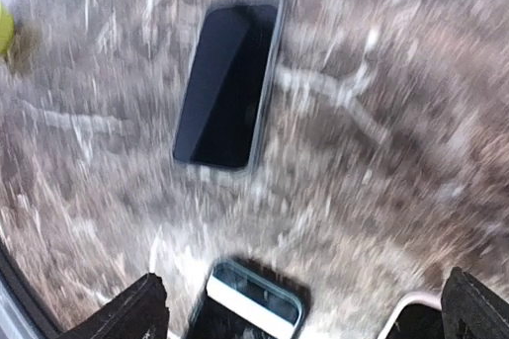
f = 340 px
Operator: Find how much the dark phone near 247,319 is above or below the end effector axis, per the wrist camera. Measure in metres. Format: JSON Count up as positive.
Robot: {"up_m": -0.121}
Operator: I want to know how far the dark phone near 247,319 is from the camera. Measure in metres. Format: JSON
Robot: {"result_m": 0.204}
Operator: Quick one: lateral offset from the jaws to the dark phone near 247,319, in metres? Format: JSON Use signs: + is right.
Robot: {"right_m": -0.040}
